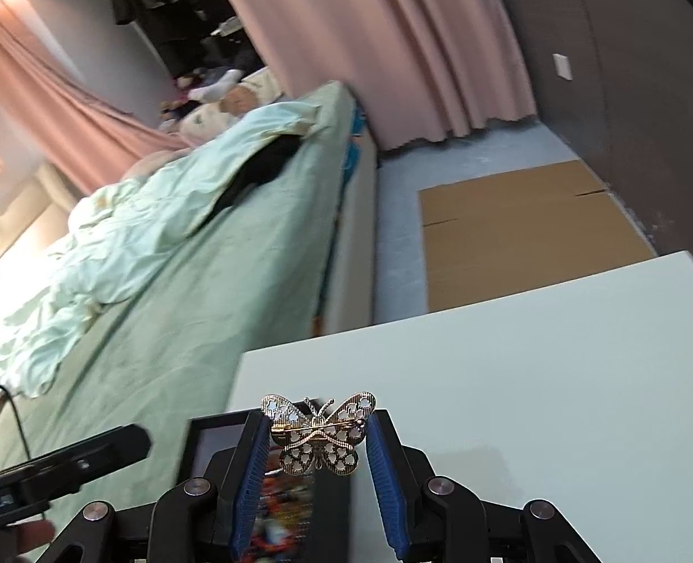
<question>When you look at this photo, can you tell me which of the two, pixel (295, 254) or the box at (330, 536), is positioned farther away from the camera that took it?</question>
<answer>Pixel (295, 254) is the farther one.</answer>
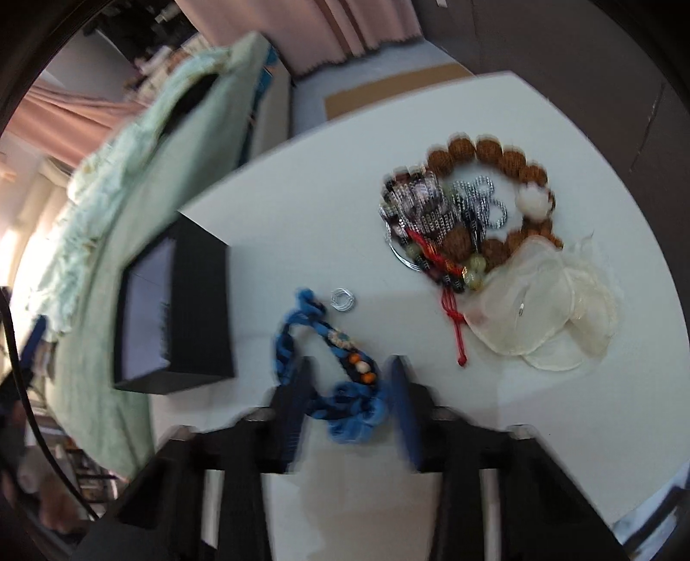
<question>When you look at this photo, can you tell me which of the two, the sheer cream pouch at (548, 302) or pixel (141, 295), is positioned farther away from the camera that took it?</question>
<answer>Pixel (141, 295) is the farther one.</answer>
